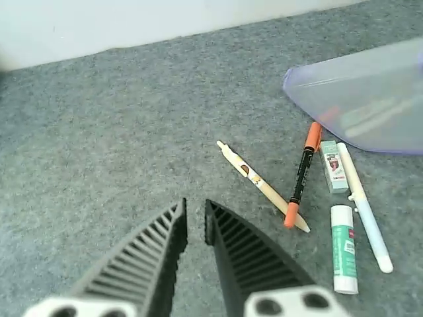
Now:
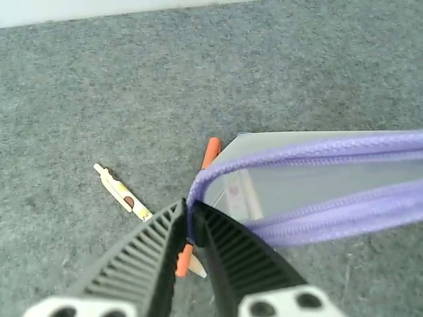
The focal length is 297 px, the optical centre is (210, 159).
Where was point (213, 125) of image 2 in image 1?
[313, 113]
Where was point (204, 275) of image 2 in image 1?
[308, 231]
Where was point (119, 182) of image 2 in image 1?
[237, 155]
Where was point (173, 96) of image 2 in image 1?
[278, 90]
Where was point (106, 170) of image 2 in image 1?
[226, 145]
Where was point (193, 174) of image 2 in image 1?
[296, 152]
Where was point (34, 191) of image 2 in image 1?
[173, 160]
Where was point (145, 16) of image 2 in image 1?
[252, 27]
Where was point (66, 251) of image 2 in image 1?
[197, 203]
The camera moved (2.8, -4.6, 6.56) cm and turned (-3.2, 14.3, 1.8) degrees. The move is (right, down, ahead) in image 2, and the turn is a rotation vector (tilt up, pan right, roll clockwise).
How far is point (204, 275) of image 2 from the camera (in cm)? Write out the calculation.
In image 1: (308, 231)
Lens distortion: small
Without the rotation = (308, 231) rotated by (3.2, -14.3, -1.8) degrees = (232, 209)
Shift in y = 209 - 275 = -66 px
Pixels from centre = 209 - 159 = 50 px
Depth = (focal length * move down - pixels from centre * move ahead) / shift = (297 * (-4.6) - 50 * 6.56) / (-66) = (-1366.2 - 328) / (-66) = -1694.2 / (-66) = 25.7 cm
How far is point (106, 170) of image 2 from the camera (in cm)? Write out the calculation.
In image 1: (226, 145)
Lens distortion: small
Without the rotation = (226, 145) rotated by (3.2, -14.3, -1.8) degrees = (150, 129)
Shift in x = 150 - 106 = 44 px
Pixels from centre = 150 - 210 = -60 px
Depth = (focal length * move right - pixels from centre * move ahead) / shift = (297 * 2.8 - (-60) * 6.56) / 44 = (831.6 - (-393.6)) / 44 = 1225.2 / 44 = 27.8 cm
